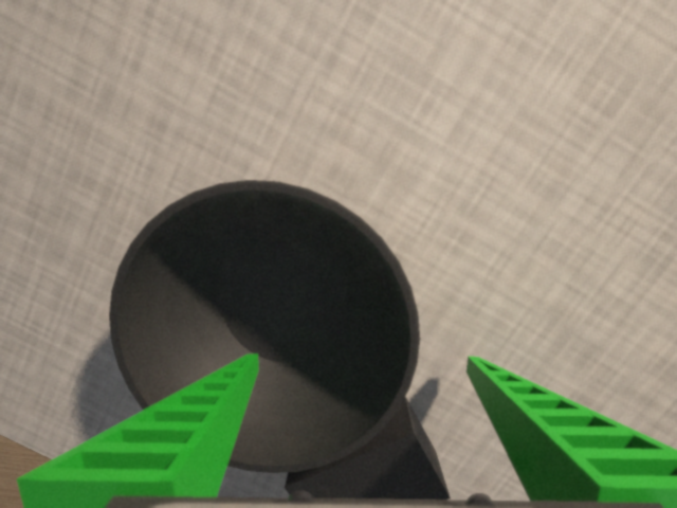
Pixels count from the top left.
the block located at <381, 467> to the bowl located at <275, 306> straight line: 7.9 cm
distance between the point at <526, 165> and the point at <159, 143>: 15.1 cm
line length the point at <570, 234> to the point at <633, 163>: 3.5 cm
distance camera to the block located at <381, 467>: 13.4 cm
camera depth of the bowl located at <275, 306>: 14.5 cm
